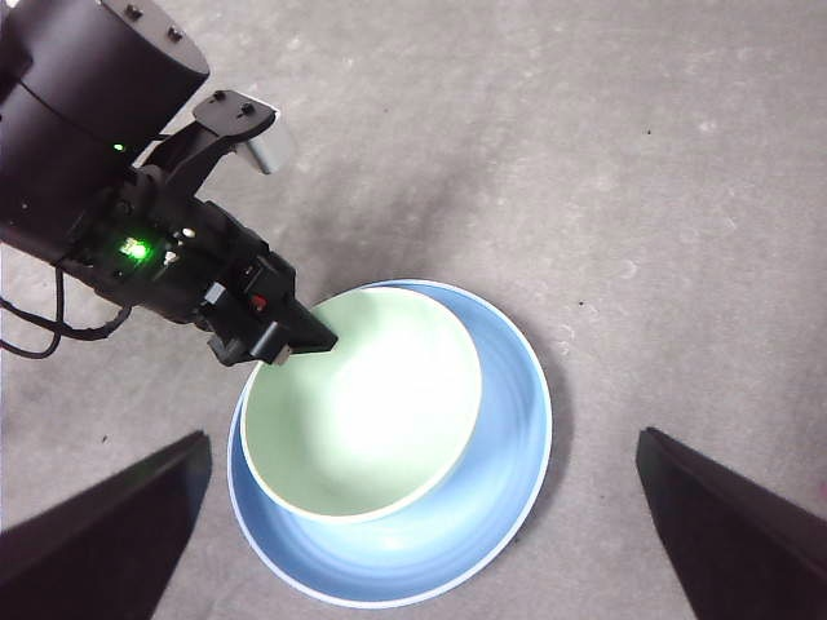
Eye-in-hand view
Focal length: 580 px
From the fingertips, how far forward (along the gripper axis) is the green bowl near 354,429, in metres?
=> Approx. 0.205 m.
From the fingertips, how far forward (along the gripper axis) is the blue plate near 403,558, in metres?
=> Approx. 0.152 m.
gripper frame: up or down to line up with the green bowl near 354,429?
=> Down.
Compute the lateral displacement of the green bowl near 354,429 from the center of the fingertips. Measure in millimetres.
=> Left by 43 mm.
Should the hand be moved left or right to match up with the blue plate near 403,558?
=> Left.
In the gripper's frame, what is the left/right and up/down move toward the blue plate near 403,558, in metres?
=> Left by 0.012 m, then down by 0.178 m.
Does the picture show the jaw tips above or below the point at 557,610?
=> Above.
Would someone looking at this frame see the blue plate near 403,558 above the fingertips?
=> No.
